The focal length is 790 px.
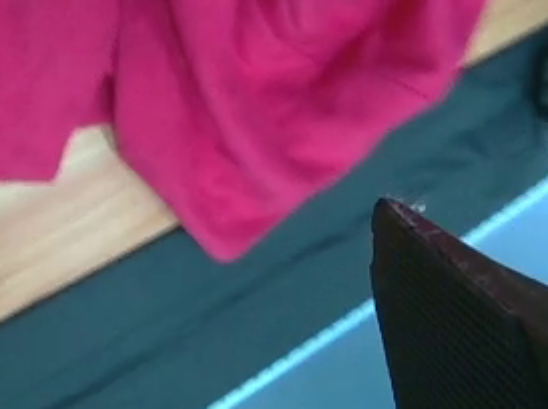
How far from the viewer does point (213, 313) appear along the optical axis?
39.0cm

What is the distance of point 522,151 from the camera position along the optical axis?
50.0cm

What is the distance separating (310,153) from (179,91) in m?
0.080

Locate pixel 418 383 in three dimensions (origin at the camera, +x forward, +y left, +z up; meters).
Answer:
(0.125, -0.021, -0.027)

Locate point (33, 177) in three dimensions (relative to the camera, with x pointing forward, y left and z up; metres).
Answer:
(0.283, 0.089, 0.010)

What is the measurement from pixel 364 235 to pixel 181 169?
0.150 m

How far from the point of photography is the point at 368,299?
46.5 cm

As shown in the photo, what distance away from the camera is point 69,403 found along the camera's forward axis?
356mm

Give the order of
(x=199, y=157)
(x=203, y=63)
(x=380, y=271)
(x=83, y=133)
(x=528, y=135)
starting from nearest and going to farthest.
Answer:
(x=380, y=271) → (x=203, y=63) → (x=83, y=133) → (x=199, y=157) → (x=528, y=135)

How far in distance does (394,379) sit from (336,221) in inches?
10.97

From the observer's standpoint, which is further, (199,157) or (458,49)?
(458,49)

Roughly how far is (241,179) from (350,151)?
5.6 cm

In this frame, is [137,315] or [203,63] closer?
[203,63]

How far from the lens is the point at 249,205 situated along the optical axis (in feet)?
1.149

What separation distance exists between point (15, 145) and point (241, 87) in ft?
0.297

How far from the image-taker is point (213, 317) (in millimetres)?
390

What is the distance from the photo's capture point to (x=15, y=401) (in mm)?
336

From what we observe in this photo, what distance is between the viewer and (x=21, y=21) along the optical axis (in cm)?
24.1

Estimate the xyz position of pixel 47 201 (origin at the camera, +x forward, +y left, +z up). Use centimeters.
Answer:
(30.0, 8.9, 0.1)

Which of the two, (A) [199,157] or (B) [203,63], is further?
(A) [199,157]

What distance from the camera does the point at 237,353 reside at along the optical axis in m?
0.415

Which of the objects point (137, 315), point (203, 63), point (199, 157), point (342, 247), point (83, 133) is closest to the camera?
point (203, 63)

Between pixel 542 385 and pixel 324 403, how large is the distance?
1.368 feet
